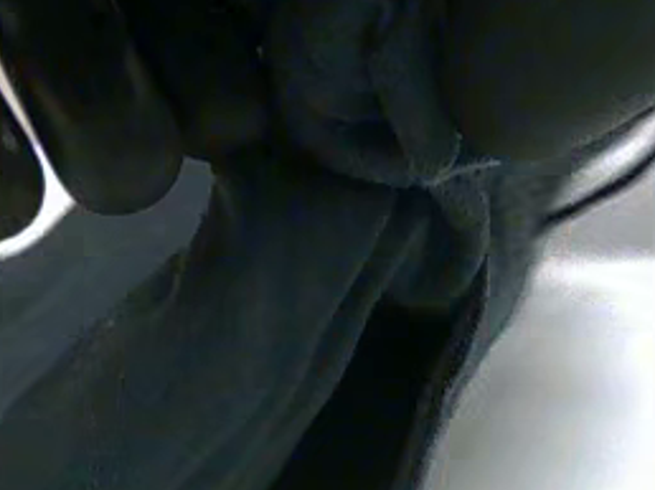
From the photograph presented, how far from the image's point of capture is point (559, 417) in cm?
30.4

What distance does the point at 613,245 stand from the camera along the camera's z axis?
376mm

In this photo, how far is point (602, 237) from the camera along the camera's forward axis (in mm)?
384

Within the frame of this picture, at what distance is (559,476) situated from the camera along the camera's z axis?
284 millimetres
